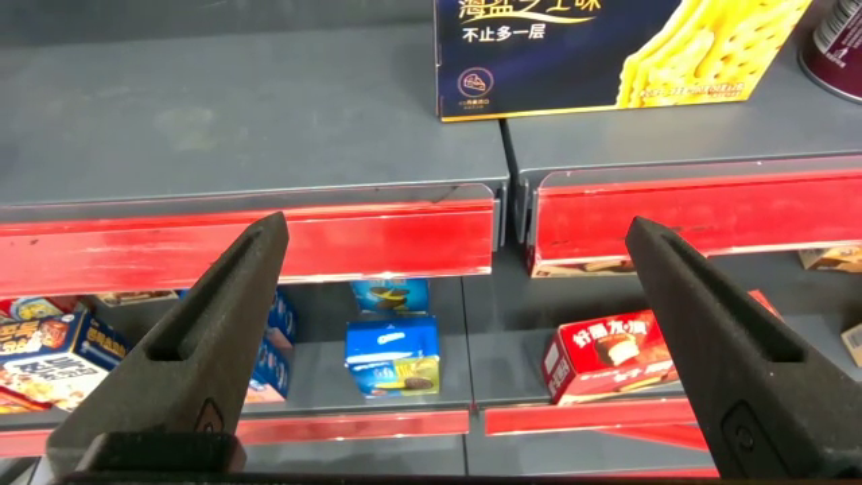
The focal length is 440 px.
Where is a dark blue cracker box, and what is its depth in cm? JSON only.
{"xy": [393, 345], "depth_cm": 45.3}
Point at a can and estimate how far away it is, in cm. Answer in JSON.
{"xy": [830, 58], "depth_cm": 22.2}
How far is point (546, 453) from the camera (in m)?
0.581
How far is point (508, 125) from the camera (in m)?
0.222
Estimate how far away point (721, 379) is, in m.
0.085
